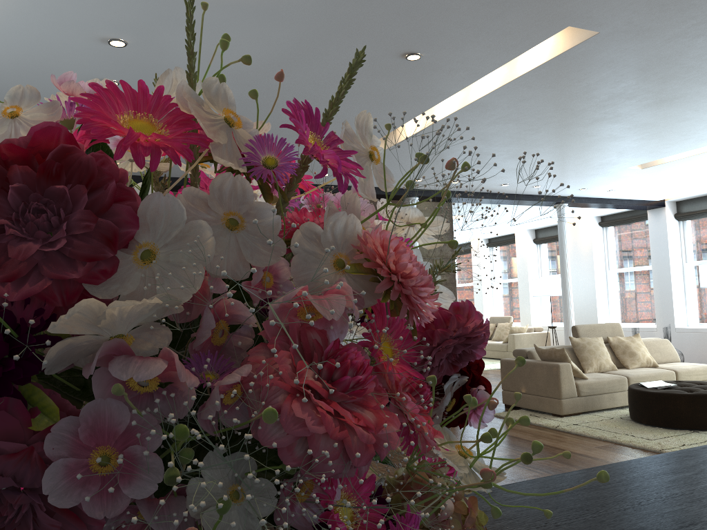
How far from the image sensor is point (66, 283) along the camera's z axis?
1.02 ft

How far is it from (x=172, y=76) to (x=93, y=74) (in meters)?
4.45

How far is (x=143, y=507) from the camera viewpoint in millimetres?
311

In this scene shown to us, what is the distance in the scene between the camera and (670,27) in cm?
396

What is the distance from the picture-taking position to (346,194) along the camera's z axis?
0.45 metres

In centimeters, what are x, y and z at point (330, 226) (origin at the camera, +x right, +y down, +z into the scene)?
(-2, -3, 40)

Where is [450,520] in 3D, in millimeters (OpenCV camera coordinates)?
(71, 188, 451)

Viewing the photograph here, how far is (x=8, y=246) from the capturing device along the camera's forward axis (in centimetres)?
30

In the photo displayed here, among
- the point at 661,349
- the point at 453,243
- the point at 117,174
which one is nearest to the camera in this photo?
the point at 117,174

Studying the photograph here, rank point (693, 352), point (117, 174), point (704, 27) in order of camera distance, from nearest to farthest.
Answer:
point (117, 174)
point (704, 27)
point (693, 352)

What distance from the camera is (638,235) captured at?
12.2 m

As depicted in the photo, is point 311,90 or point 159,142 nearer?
point 159,142

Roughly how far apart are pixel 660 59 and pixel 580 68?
0.56 metres

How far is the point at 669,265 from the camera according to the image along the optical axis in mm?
11199

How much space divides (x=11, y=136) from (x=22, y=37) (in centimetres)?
401

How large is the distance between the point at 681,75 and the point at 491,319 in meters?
10.4

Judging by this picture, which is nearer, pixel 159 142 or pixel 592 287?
pixel 159 142

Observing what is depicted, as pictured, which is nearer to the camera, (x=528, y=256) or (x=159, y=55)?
(x=159, y=55)

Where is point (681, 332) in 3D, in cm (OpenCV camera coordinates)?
(588, 122, 1100)

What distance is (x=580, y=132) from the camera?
638 cm

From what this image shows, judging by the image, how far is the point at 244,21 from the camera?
11.9 ft

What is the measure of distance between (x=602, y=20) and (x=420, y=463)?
13.2 feet

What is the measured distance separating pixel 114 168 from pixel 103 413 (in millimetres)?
134
